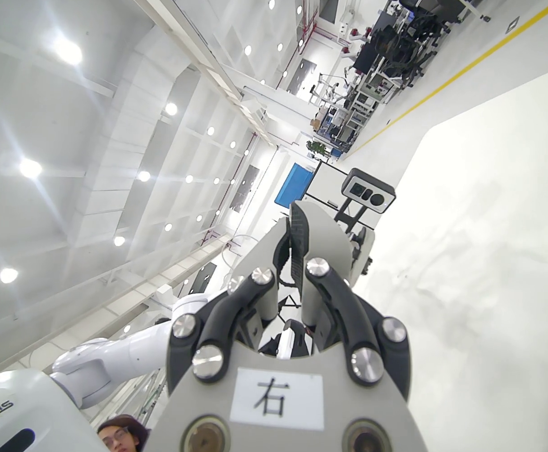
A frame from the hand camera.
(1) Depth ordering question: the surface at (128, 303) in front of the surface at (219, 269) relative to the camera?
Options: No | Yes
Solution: Yes
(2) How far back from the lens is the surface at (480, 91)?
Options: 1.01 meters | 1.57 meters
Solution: 1.57 meters
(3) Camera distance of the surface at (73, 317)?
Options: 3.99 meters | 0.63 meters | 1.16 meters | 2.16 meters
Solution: 3.99 meters
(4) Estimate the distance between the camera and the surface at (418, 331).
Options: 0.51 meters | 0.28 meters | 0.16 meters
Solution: 0.28 meters
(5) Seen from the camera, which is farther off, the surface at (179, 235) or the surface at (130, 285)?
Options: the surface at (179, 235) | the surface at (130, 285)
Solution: the surface at (179, 235)
